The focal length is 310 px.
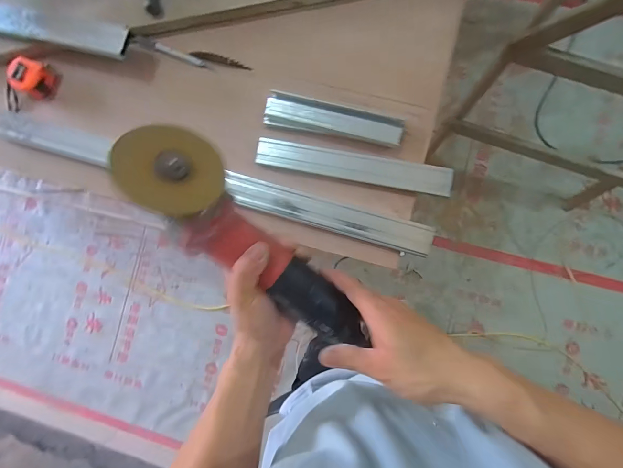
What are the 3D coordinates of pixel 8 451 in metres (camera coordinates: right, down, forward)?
(-1.060, 0.762, 1.079)

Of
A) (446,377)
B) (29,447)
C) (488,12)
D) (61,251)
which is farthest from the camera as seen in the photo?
(61,251)

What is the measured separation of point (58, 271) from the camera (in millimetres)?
1401

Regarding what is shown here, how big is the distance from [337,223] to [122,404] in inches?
53.19

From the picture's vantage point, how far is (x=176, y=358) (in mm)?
1396

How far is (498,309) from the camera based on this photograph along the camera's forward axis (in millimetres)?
1213

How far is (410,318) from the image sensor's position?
0.277m

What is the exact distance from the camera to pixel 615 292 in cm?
113.3

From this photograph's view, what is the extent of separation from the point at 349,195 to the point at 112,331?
133.6 cm

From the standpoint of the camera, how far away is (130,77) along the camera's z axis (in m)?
0.575

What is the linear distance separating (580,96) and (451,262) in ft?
2.514

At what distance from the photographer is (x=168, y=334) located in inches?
53.90

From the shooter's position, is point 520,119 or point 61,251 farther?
point 61,251

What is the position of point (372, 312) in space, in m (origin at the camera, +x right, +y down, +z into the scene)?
(0.057, 0.073, 0.287)

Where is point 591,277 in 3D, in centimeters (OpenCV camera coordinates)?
(107.9, 16.7, 118.8)

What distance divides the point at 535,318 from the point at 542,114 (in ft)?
2.593

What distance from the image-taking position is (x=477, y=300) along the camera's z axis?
121.5 cm

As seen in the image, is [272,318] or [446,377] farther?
[272,318]

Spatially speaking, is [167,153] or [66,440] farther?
[66,440]

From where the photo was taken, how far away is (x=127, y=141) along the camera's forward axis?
10.56 inches

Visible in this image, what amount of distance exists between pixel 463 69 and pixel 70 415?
212.4 cm

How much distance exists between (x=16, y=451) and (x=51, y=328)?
1.497 feet

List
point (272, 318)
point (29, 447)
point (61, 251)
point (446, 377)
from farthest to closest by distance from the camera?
point (61, 251), point (29, 447), point (272, 318), point (446, 377)
